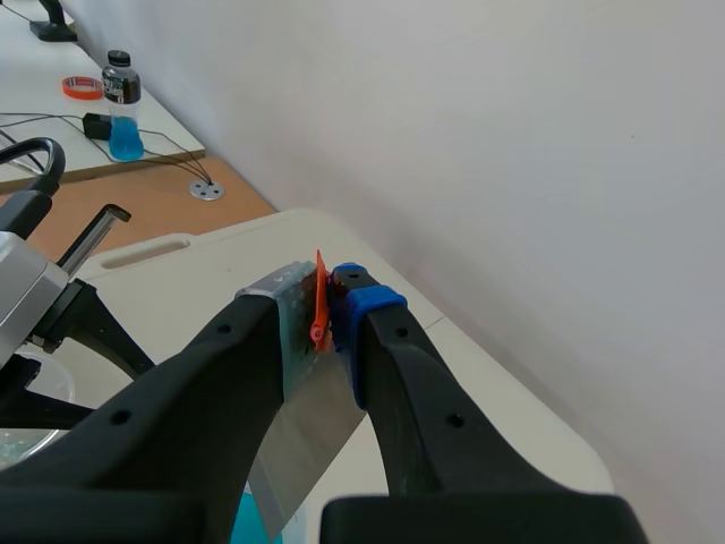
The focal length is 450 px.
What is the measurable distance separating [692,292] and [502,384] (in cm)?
24.2

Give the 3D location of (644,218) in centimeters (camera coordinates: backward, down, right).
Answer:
(-51.2, -6.0, 32.0)

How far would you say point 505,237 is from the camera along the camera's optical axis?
64.2cm

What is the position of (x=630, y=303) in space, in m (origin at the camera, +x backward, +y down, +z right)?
(-0.554, 0.043, 0.329)

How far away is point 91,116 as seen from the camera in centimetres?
97.6

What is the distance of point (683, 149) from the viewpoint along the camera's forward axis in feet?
1.52

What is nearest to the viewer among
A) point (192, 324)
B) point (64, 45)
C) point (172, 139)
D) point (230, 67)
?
point (192, 324)

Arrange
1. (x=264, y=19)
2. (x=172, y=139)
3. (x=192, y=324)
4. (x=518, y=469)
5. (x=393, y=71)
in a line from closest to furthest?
(x=518, y=469) → (x=192, y=324) → (x=393, y=71) → (x=264, y=19) → (x=172, y=139)

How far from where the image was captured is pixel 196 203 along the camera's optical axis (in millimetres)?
947

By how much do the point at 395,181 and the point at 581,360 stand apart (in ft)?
1.30

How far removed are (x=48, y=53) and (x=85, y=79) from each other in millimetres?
188

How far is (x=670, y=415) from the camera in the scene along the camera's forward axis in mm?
565

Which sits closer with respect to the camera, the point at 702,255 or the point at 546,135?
the point at 702,255

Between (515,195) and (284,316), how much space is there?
56.2 cm

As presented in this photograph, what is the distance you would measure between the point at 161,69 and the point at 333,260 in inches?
35.33

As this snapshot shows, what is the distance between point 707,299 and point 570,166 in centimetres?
21.7

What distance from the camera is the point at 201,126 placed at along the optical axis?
3.635 feet

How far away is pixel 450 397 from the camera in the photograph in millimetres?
70

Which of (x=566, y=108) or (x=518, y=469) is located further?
(x=566, y=108)

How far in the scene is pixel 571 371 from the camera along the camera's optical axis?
64.2cm

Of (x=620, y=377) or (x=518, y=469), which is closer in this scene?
(x=518, y=469)

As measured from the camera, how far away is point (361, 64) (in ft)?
2.32

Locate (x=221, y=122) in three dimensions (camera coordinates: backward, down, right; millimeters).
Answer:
(-1043, -346, -350)
